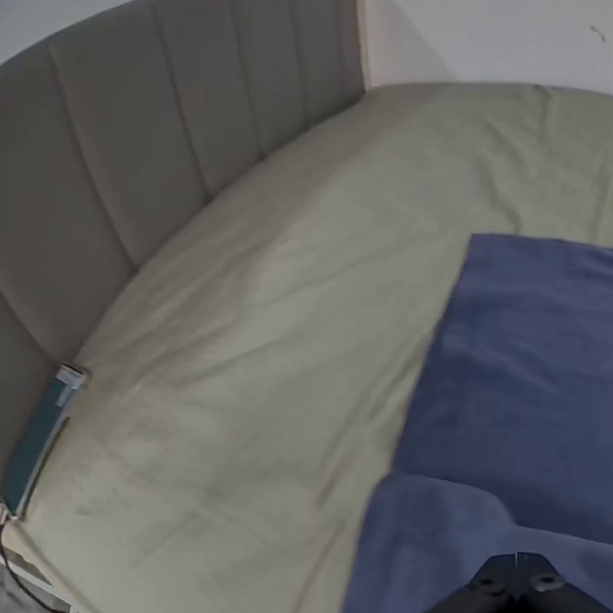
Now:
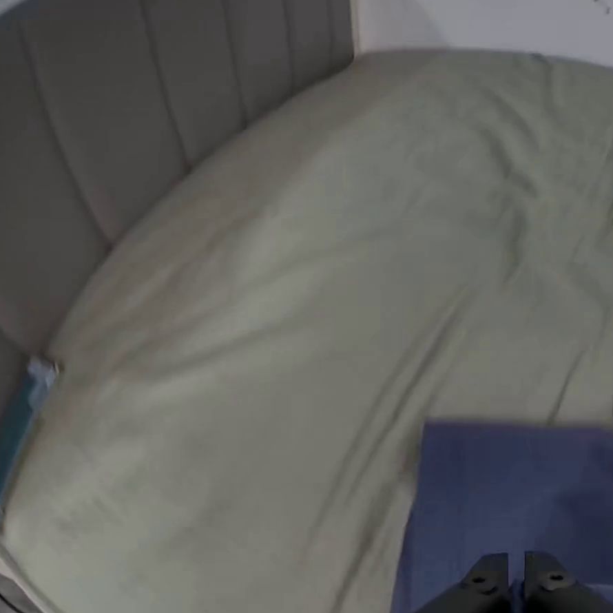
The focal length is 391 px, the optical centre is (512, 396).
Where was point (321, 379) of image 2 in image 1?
[318, 385]
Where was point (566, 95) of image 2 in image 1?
[560, 124]
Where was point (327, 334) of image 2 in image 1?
[325, 346]
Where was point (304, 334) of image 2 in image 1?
[305, 347]
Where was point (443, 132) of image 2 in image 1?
[440, 164]
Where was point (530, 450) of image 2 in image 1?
[498, 447]
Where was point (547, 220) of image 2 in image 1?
[530, 242]
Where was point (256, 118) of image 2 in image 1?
[270, 152]
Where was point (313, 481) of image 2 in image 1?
[304, 471]
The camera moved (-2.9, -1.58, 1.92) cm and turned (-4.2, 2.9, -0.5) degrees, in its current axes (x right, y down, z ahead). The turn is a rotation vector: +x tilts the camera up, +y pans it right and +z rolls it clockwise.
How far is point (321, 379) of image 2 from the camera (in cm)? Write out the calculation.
Match in image 1: (318, 385)
Lens distortion: too large to triangulate
Depth by eye ≈ 21.0 cm
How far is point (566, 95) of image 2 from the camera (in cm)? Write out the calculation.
Match in image 1: (560, 124)
Lens distortion: too large to triangulate
Depth by eye ≈ 51.3 cm
